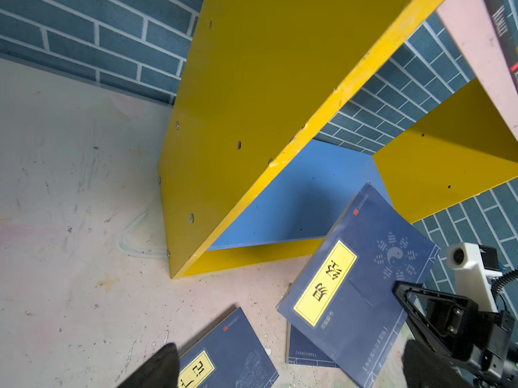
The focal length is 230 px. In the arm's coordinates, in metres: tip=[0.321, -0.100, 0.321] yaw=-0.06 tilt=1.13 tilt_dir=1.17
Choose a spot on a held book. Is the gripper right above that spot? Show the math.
Held book: pixel (354, 289)
Spot straight below the gripper: (153, 366)
Error right in the image ≈ 0.149 m
Error up in the image ≈ 0.065 m
Image right, in the arm's axes = (cos(yaw), sin(yaw)) = (cos(-0.06), sin(-0.06)) = (0.998, -0.060)
Image up, in the arm's axes = (-sin(yaw), cos(yaw)) = (0.060, 0.998)
Move = error right * image right + error up * image up = 0.149 * (0.998, -0.060) + 0.065 * (0.060, 0.998) = (0.153, 0.056) m
Goal = tip + move = (0.321, -0.100) + (0.153, 0.056) = (0.474, -0.044) m
Distance to move = sqrt(0.153^2 + 0.056^2) = 0.163 m
Lined up (within 0.02 m)? 0.163 >= 0.02, so no
